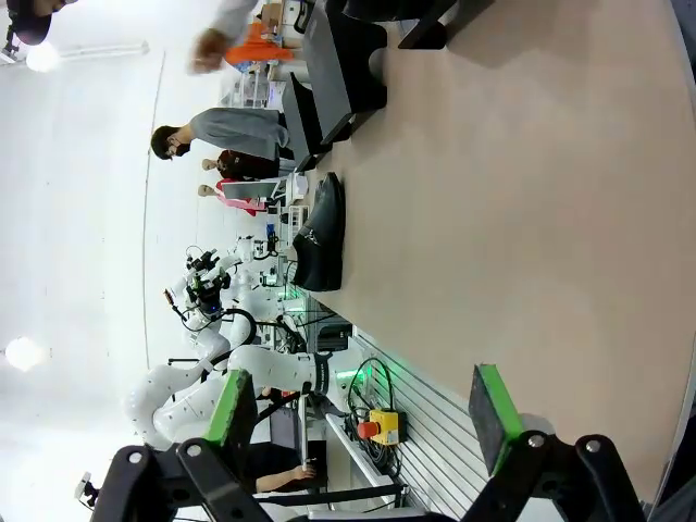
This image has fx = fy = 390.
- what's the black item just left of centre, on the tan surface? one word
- shoe
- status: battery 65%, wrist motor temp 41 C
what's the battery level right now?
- The battery is at 65%.
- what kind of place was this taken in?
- robotics lab or workshop
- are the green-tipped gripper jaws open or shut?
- open
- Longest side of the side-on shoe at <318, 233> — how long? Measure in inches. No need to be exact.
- 10 inches
